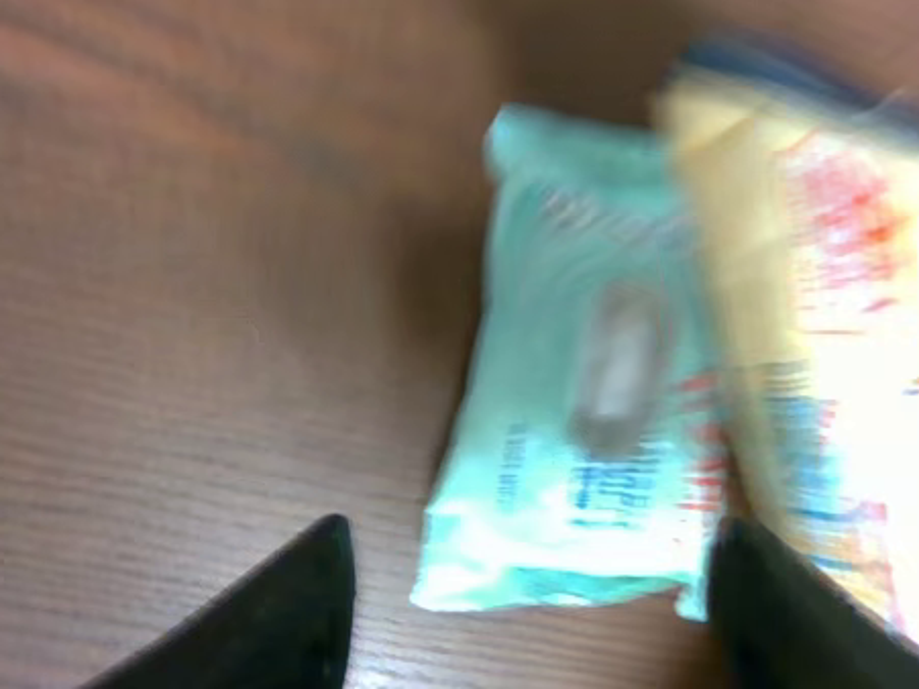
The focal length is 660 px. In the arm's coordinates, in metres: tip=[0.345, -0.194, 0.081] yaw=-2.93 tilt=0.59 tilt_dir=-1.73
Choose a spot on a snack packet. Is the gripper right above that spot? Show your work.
Snack packet: pixel (577, 504)
Where the gripper would land: (461, 486)
Error right in the image ≈ 0.027 m
Error up in the image ≈ -0.004 m
Image right, in the arm's axes = (cos(yaw), sin(yaw)) = (cos(-2.93), sin(-2.93)) = (-0.978, -0.210)
Image up, in the arm's axes = (-sin(yaw), cos(yaw)) = (0.210, -0.978)
Move = error right × image right + error up × image up = 0.027 × (-0.978, -0.210) + (-0.004) × (0.210, -0.978) = (-0.027, -0.002) m
Target = tip + move = (0.345, -0.194) + (-0.027, -0.002) = (0.318, -0.196) m
Length of the move = √((-0.027)² + (-0.002)²) = 0.027 m
Lined up (within 0.02 m)? 0.027 ≥ 0.02, so no
